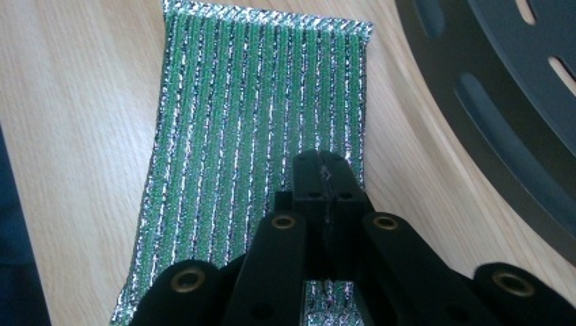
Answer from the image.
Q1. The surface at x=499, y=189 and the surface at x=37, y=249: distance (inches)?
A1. My estimate is 7.7 in.

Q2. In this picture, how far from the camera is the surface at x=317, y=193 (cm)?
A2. 8.1 cm or so.

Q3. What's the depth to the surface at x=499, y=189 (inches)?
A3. 5.2 in or so.

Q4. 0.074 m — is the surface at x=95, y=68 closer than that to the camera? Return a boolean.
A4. False

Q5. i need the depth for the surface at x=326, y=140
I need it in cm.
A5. Estimated at 11.5 cm.

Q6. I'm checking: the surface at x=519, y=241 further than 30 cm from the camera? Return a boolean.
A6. False

